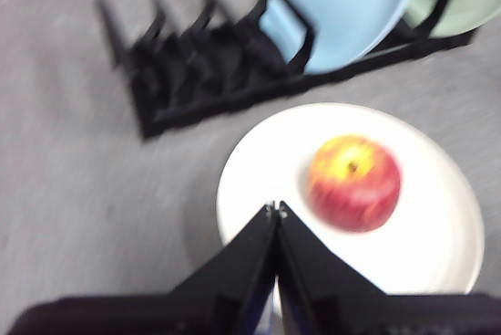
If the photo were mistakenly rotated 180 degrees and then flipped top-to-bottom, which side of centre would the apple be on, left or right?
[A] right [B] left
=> B
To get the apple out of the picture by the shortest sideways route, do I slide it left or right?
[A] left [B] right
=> B
